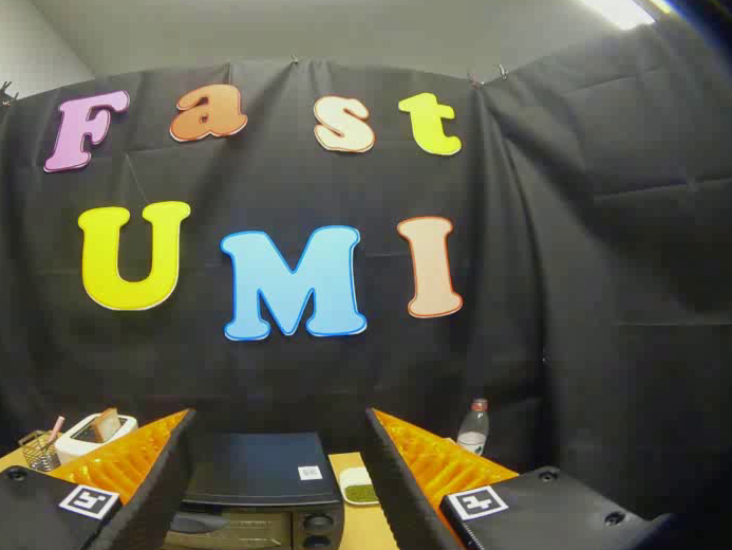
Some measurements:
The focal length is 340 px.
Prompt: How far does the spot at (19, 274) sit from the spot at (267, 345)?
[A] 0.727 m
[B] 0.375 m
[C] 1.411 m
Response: [A]

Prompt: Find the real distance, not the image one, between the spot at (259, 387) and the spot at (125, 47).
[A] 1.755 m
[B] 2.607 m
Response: [B]

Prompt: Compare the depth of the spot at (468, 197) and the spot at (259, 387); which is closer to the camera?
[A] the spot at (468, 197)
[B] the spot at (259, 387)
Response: [B]

